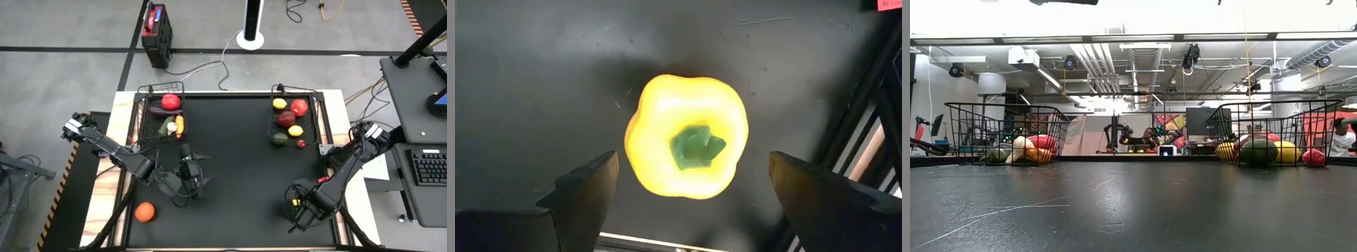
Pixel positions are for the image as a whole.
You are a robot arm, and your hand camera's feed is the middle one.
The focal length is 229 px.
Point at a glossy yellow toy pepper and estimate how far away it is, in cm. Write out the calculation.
Position in the image: (686, 136)
Edge pixels: (626, 131), (745, 142)
Size in pixels = sqrt((745 - 626)**2 + (142 - 131)**2) = 120 px
Physical size ~ 7.3 cm
Distance = focal length * physical size / size in pixels = 229 * 7.3 / 120 = 13.9 cm
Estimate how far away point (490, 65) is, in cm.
18.5
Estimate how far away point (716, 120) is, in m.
0.131
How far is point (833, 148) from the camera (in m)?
0.217
